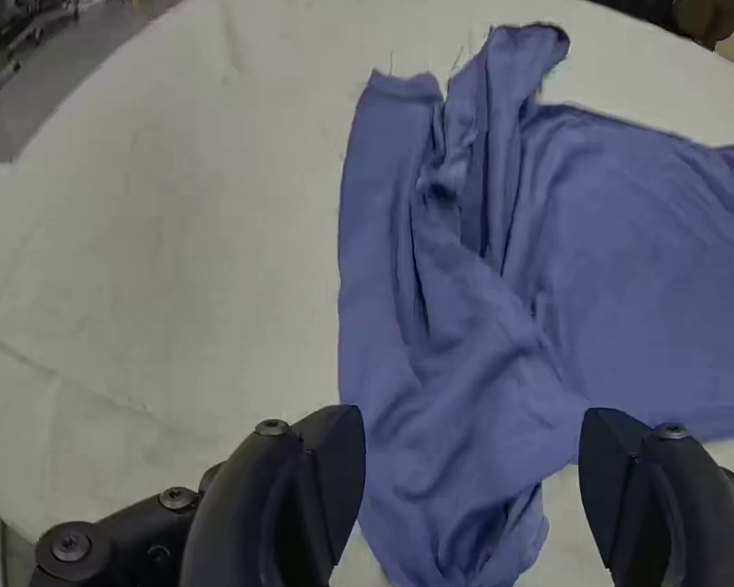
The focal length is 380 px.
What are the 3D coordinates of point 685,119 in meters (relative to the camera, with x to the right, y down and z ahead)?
(0.471, -0.261, 0.395)

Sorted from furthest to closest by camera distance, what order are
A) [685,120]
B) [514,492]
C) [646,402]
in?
[685,120], [646,402], [514,492]

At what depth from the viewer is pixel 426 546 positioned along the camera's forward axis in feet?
0.590

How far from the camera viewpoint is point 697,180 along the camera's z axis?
1.062ft

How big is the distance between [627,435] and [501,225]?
0.805ft

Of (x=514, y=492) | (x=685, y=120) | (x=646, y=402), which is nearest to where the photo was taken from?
(x=514, y=492)

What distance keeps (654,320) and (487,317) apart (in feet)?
0.483

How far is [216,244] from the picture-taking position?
292 mm

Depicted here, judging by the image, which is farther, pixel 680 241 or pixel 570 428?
pixel 680 241

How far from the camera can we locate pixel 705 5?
71.0 cm

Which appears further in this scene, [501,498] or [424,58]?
[424,58]

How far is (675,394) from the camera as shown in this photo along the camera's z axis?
8.36 inches

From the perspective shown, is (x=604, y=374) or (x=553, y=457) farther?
(x=604, y=374)

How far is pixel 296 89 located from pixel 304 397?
0.334 m

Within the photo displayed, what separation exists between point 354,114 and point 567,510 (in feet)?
1.275

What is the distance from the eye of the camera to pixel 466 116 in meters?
0.361

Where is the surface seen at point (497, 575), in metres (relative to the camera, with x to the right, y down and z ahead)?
(0.056, 0.154, 0.164)

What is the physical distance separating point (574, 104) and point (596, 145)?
0.090 m

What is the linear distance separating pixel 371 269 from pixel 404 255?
2.6cm

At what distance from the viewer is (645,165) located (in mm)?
334

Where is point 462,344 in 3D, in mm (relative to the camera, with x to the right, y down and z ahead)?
(58, 33, 234)

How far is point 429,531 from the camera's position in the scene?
0.184m

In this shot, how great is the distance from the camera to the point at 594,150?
0.344 meters
